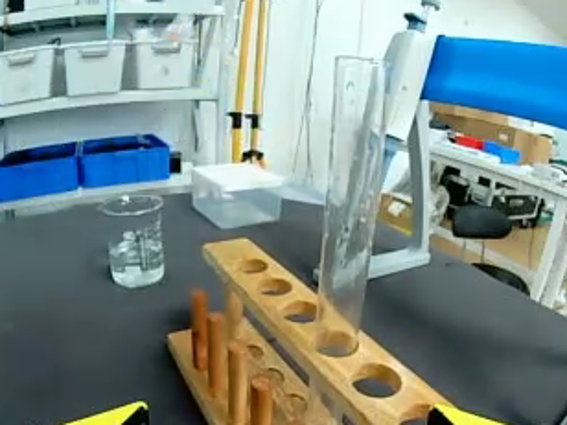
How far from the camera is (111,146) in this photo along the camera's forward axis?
1.967 metres

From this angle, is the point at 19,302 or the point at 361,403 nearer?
the point at 361,403

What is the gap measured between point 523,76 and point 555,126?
46 millimetres

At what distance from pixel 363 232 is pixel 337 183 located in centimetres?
2.3

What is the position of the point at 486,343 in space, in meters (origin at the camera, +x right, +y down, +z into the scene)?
(0.188, 0.114, 0.307)

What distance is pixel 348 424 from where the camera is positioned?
22.3 centimetres

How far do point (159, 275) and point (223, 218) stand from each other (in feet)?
0.560

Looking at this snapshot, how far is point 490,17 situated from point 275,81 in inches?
108.52

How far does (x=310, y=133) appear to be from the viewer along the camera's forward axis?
2.770 meters

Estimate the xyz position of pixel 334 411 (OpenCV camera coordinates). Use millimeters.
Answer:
(26, 100, 177)

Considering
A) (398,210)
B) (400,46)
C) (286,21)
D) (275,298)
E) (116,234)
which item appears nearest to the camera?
(275,298)

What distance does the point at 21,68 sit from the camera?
1.282 m

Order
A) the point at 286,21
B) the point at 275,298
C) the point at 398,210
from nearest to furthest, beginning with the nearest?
the point at 275,298, the point at 398,210, the point at 286,21

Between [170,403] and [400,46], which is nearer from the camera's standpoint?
[170,403]

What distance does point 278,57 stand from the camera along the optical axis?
2.478 metres

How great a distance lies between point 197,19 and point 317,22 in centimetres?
104.2

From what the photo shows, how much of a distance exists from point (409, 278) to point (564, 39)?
248.07 inches

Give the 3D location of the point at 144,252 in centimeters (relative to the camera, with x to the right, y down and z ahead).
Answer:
(-13.9, 3.7, 36.9)

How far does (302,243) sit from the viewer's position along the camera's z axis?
50.8cm

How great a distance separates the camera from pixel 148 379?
25.0 centimetres

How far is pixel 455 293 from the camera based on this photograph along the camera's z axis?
15.60 inches

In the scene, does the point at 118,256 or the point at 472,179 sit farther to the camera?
the point at 472,179

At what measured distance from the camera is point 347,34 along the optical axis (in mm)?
2684
